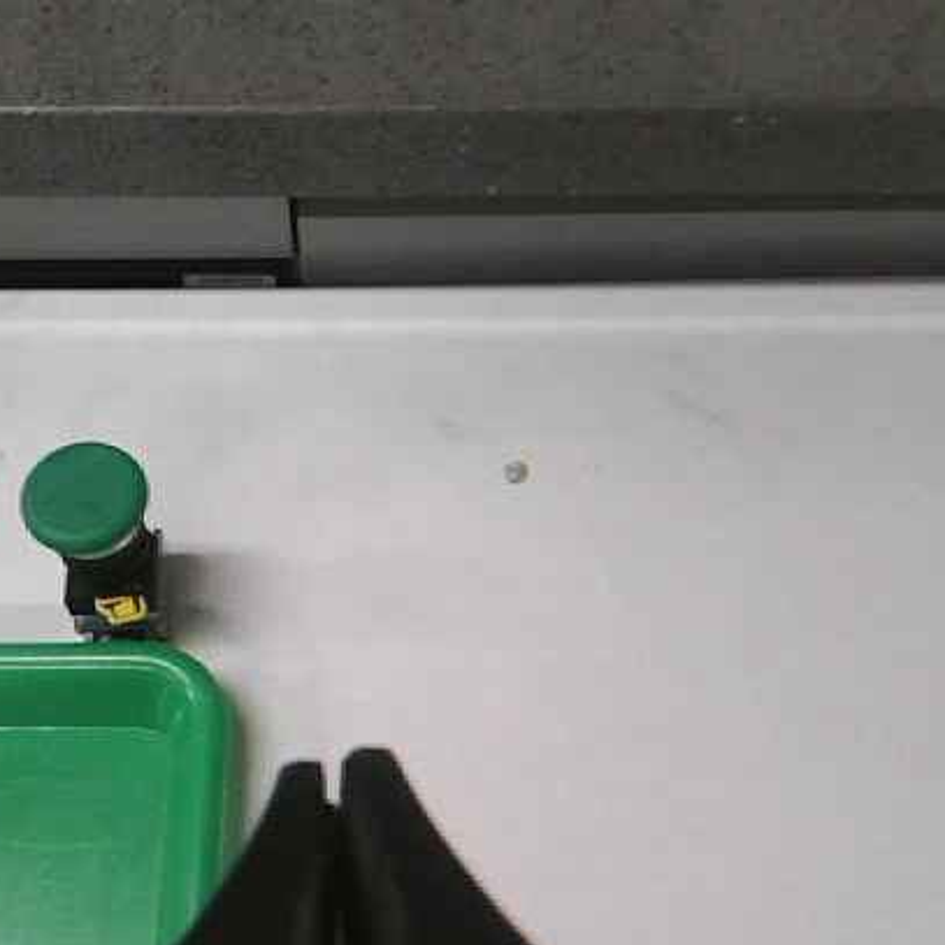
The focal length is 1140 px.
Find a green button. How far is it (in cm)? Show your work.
Pixel: (84, 500)
Edge pixels: (22, 499), (147, 499)
Size in pixels = 147 - 22 = 125 px
Physical size ≈ 3.7 cm
Distance = focal length * physical size / size in pixels = 1140 * 3.7 / 125 = 33.7 cm
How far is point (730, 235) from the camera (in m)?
0.47
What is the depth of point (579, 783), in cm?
37.5
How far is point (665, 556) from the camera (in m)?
0.42
